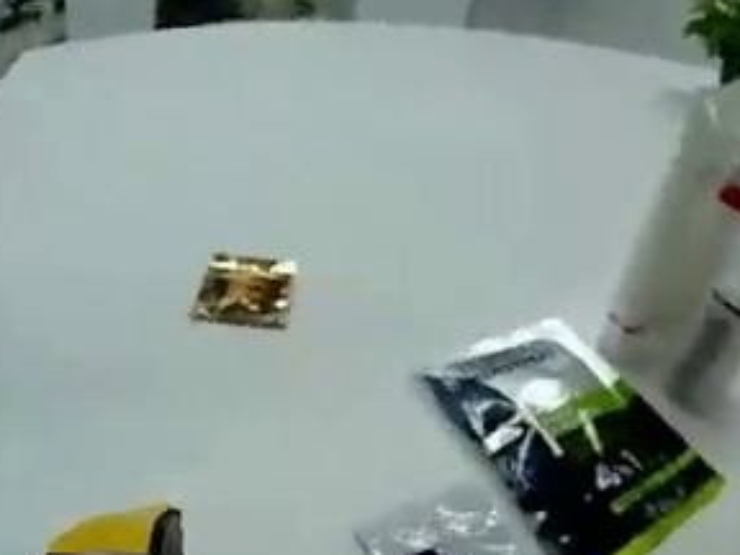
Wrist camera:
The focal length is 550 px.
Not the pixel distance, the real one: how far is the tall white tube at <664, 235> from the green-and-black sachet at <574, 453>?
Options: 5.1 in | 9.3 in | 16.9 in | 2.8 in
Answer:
5.1 in
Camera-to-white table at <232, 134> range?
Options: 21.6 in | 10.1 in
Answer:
21.6 in
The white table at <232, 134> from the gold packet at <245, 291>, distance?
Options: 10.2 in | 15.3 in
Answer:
10.2 in
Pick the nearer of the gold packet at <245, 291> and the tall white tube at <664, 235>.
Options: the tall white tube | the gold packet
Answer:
the tall white tube
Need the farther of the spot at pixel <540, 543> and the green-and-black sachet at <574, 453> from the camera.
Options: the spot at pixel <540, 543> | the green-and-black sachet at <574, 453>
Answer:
the green-and-black sachet at <574, 453>
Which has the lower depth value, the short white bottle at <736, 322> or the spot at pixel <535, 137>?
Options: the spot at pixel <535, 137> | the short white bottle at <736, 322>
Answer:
the short white bottle at <736, 322>
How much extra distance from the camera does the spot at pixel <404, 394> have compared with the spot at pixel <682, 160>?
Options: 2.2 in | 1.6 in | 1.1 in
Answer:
2.2 in
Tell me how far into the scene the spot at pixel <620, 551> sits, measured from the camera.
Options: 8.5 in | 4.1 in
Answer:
8.5 in
